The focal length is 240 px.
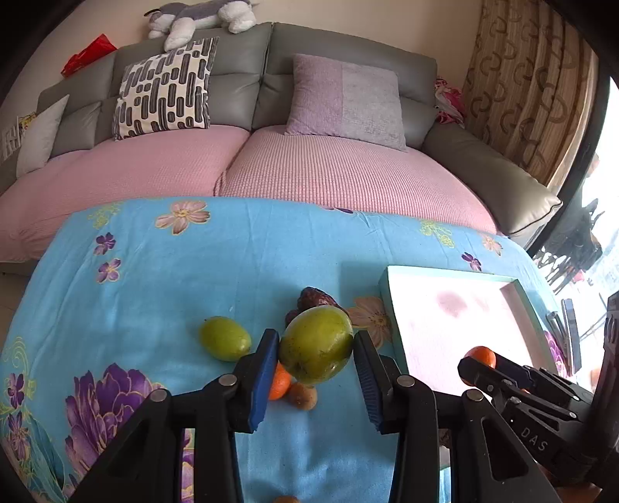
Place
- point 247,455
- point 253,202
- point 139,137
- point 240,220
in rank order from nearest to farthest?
point 247,455 → point 240,220 → point 253,202 → point 139,137

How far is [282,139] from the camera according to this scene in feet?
1.945

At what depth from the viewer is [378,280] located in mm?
299

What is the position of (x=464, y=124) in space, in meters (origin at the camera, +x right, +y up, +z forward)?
(0.841, 0.829, 0.931)

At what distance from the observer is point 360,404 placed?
0.632 ft

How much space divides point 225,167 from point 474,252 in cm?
59.9

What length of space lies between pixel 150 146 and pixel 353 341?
2.355 ft

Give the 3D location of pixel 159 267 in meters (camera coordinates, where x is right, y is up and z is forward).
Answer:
(-0.191, 0.007, 0.249)

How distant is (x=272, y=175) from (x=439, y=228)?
0.348 metres

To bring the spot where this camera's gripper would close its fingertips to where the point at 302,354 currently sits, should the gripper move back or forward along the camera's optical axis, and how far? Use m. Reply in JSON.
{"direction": "back", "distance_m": 0.023}

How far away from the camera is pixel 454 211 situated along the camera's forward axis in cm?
49.5

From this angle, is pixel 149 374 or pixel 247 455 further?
pixel 149 374

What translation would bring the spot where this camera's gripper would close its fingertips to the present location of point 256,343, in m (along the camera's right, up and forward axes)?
(-0.055, -0.033, 0.088)

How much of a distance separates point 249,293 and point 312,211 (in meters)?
0.177

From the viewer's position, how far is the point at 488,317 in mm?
282

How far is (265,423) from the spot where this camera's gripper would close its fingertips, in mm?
107

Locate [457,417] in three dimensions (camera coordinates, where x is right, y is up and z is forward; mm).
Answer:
(52, -52, 62)

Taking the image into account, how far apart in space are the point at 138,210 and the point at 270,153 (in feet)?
1.106

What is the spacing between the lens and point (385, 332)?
251 mm

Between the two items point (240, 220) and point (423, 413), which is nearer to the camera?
point (423, 413)

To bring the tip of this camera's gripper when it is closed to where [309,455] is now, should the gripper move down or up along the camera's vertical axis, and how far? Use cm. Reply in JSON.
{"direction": "down", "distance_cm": 11.6}

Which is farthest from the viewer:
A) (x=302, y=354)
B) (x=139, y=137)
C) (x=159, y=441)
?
(x=139, y=137)

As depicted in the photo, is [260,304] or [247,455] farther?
[260,304]

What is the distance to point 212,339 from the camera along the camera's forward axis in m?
0.186

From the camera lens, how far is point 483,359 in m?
0.147

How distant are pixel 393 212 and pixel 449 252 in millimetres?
139

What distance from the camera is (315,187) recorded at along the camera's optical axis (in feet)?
1.433
